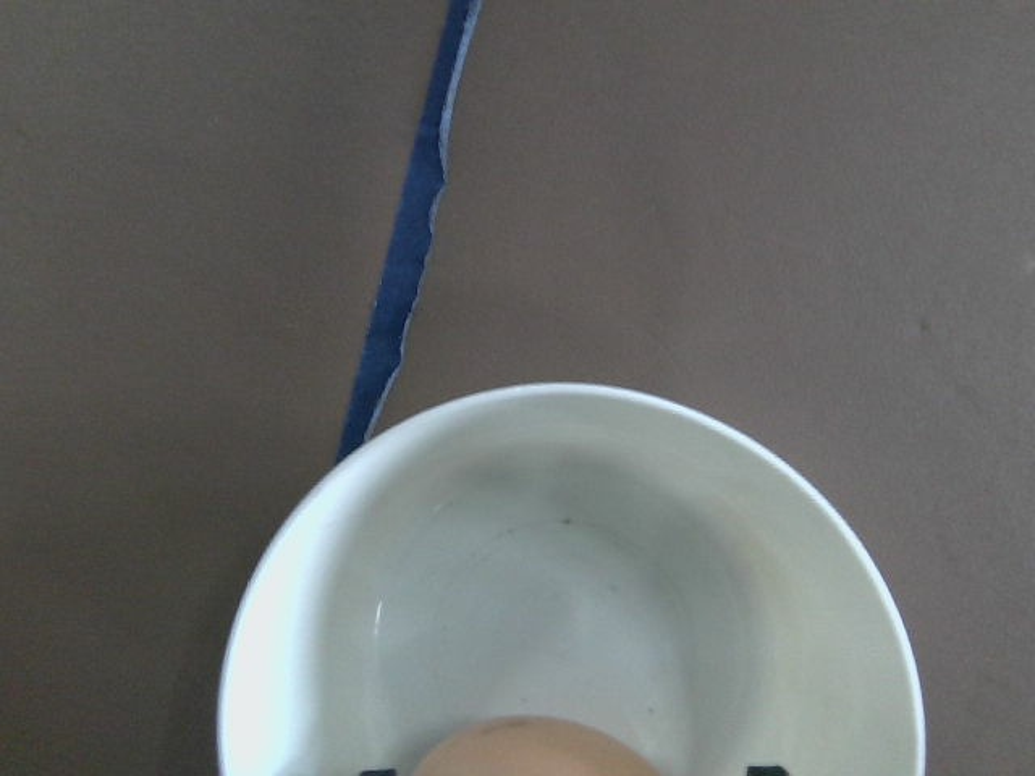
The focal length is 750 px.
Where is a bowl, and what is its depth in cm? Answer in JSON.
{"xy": [591, 556], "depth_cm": 17.6}
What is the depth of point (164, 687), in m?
0.186
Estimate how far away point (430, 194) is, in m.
0.184
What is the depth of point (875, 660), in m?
0.161
